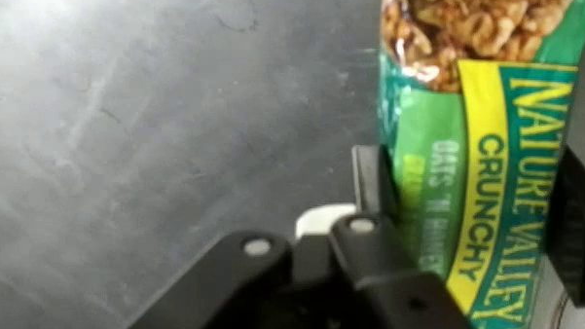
As the crow flies, the point at 70,21 to the green packet near 481,91 is 5.0 in.
In this image, the depth of the green packet near 481,91 is roughly 5.2 in.
Depth comparison of the point at 11,281 and the point at 523,236: the farther is the point at 11,281.
Going straight from the point at 523,236 to the point at 458,170 covers 0.8 in.
Measured in 3D, the distance from the point at 111,43 to the point at 164,51 is 0.6 in.
